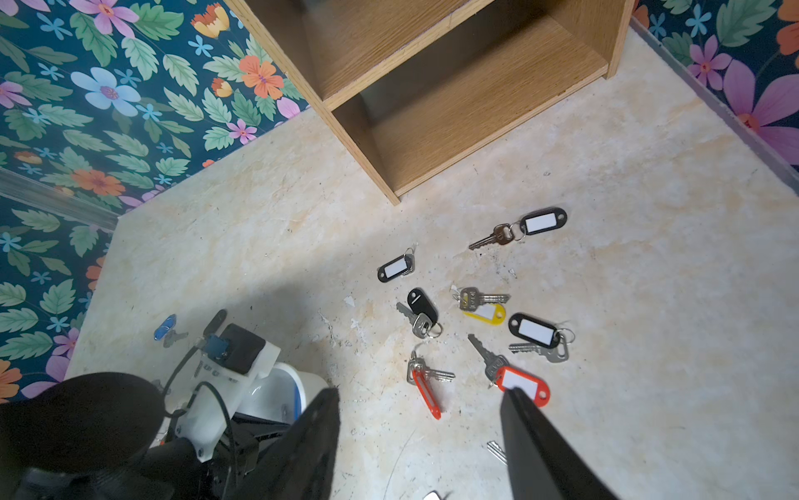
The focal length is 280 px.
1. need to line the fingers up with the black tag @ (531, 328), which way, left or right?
Hmm, right.
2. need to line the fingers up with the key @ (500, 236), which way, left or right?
Hmm, right.
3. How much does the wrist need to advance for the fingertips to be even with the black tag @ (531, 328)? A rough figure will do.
That'd be 15 cm.
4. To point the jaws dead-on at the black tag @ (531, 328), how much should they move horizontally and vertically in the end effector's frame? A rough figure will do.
Move 12 cm to the right and 11 cm down.
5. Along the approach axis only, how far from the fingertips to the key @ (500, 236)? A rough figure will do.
Looks like 23 cm.
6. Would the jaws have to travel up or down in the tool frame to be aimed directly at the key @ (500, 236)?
For pointing at the key @ (500, 236), the required vertical shift in gripper coordinates is down.
